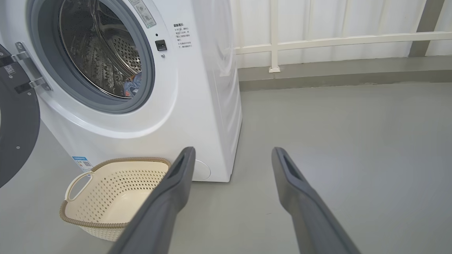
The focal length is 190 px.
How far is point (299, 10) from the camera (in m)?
1.020
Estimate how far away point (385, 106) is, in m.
0.829
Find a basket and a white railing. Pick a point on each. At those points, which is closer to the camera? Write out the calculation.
Basket: at (100, 210), depth ~ 57.7 cm
White railing: at (308, 44), depth ~ 106.6 cm
Depths: 57.7 < 106.6
Closer to the camera: basket
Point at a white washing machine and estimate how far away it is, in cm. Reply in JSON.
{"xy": [119, 44], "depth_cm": 68.4}
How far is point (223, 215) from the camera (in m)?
0.525
